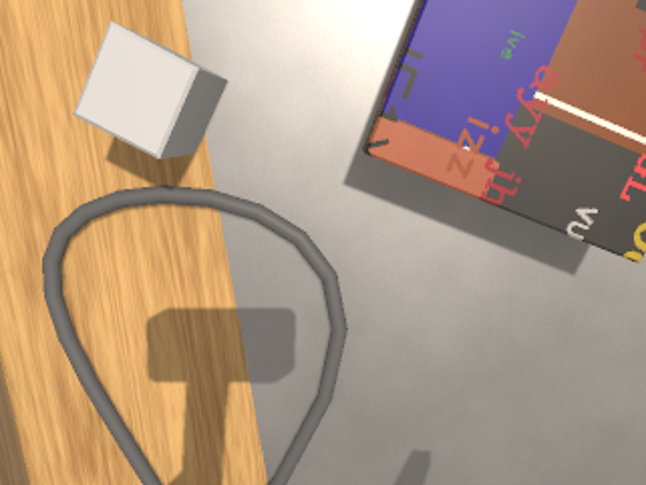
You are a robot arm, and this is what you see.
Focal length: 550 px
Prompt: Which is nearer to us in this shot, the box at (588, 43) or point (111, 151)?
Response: box at (588, 43)

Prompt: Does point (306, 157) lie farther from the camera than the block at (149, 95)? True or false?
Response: True

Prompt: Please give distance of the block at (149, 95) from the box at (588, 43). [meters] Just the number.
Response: 0.120

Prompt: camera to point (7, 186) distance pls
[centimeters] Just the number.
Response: 20.1

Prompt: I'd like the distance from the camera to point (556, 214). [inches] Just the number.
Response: 6.3

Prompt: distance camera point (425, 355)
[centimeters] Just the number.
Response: 20.6

